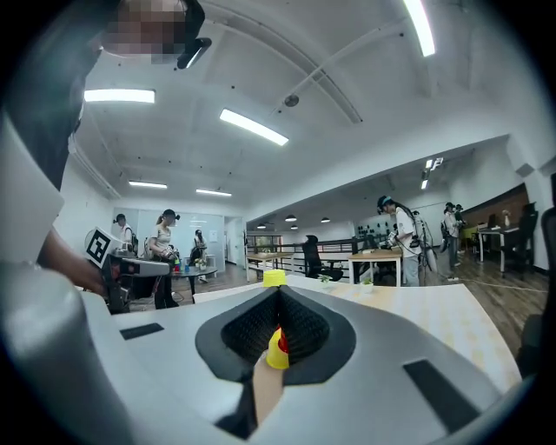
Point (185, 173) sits 4.074 m from the camera.
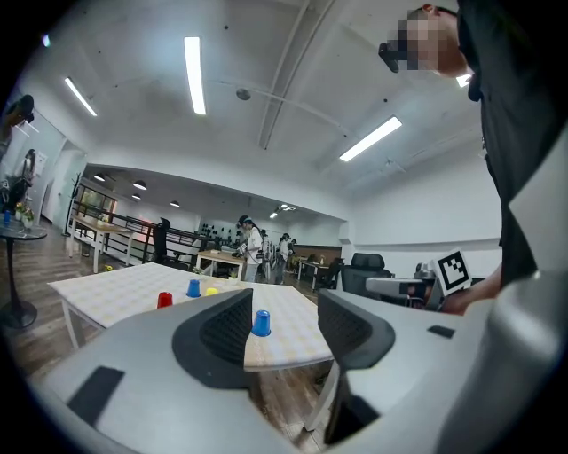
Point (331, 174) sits 3.579 m from the camera.
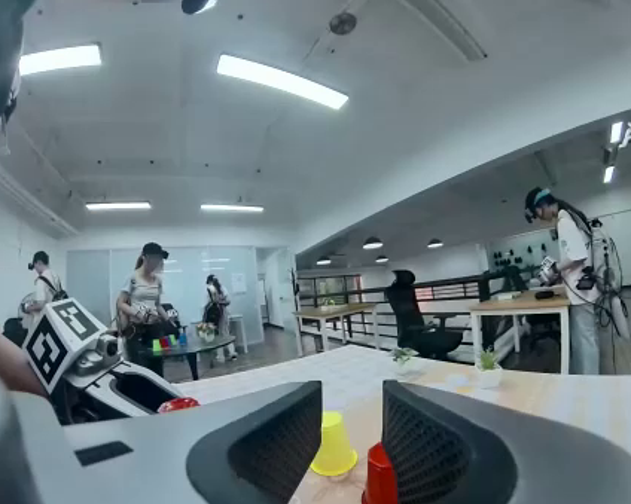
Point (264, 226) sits 5.608 m from the camera.
